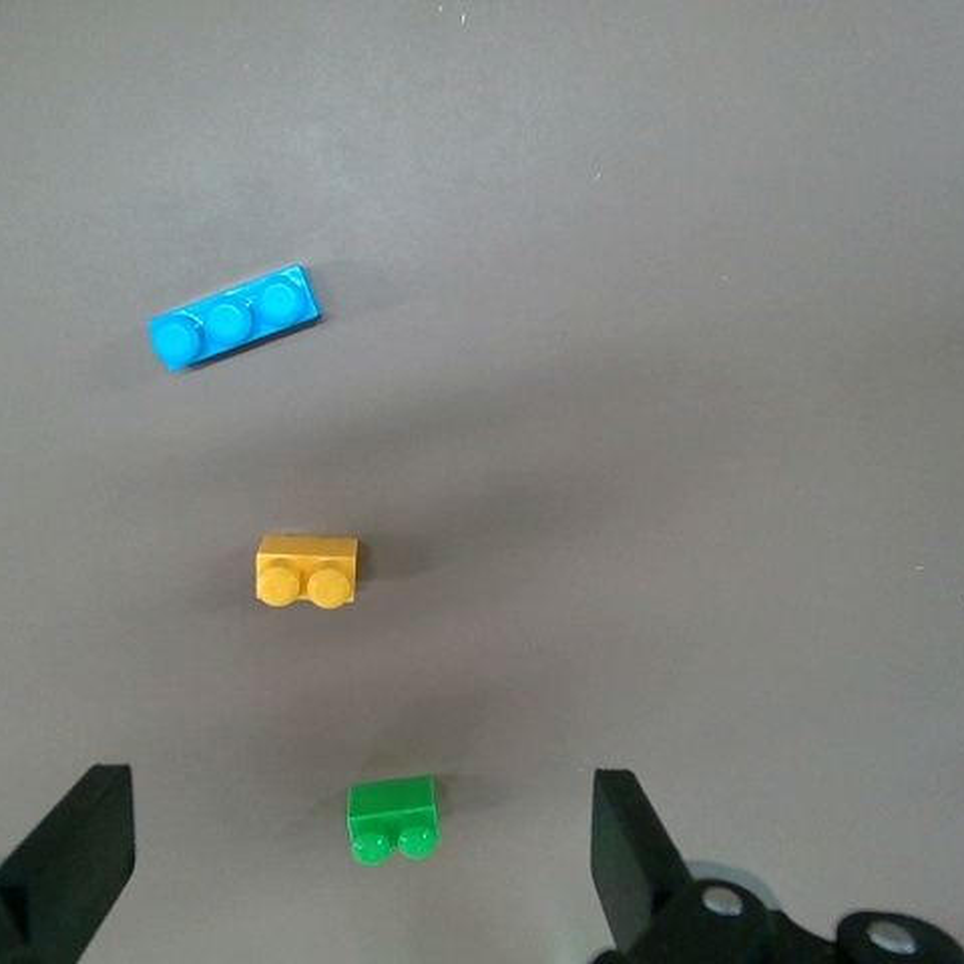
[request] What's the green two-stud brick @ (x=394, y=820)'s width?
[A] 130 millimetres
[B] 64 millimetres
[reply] B
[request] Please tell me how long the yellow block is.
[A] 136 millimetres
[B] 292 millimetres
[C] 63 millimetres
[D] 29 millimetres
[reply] C
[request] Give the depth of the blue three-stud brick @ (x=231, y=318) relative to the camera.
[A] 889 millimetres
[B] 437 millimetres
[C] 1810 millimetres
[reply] B
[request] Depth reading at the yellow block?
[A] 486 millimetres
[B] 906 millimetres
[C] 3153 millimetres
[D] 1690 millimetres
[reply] A
